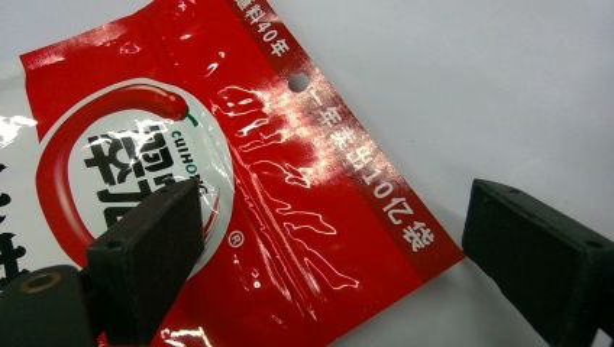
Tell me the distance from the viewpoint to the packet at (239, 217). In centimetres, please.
10.1
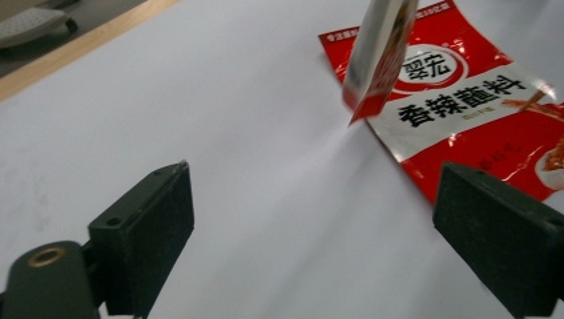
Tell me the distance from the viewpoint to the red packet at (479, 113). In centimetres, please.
22.7
